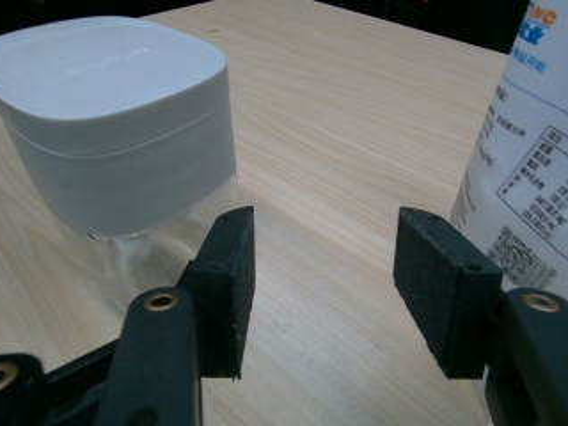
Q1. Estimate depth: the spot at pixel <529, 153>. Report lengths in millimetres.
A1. Around 120 millimetres.

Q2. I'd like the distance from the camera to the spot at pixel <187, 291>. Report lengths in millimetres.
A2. The spot at pixel <187, 291> sits about 73 millimetres away.

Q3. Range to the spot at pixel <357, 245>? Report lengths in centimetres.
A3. Depth: 22.9 centimetres.

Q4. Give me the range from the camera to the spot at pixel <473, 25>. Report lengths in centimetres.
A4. About 162.5 centimetres from the camera.

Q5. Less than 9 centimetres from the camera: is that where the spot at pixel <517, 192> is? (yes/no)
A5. No

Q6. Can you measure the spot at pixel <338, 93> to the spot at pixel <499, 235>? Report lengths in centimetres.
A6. Close to 27.6 centimetres.

